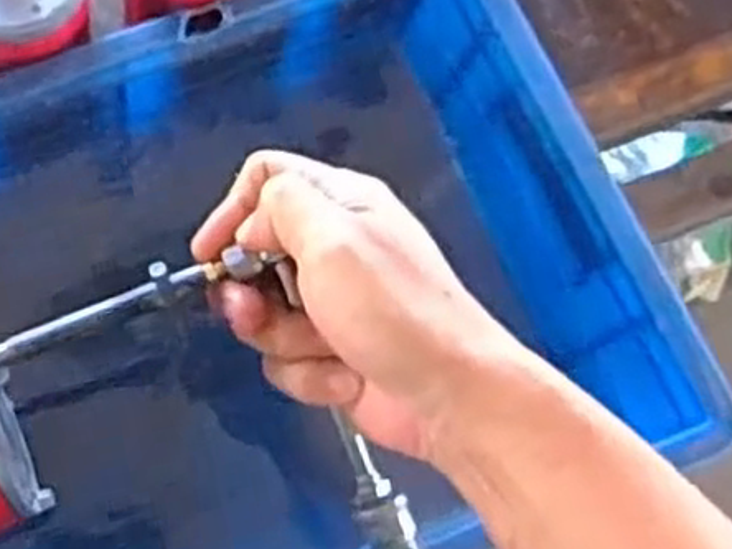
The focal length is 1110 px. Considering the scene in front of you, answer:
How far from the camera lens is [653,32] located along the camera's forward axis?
2.523 ft

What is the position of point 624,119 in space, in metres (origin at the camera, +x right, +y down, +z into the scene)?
(0.156, -0.101, 0.763)

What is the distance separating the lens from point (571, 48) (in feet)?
2.438

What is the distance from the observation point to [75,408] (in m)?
0.665

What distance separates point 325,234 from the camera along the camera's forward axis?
420 mm

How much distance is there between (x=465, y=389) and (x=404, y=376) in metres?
0.022

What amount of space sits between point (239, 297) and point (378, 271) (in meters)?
0.068

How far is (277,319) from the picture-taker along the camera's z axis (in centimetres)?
46.0

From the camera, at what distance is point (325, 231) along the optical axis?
42.0cm

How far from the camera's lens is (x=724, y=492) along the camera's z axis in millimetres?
1594

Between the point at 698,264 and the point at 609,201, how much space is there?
971mm

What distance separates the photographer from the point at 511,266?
0.685 meters

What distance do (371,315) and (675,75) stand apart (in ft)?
1.396

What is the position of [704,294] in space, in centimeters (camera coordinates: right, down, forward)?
(41.2, 2.1, 155.6)

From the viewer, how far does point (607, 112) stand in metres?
0.756

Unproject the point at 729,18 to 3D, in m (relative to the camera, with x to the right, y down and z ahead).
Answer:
(0.225, -0.168, 0.786)
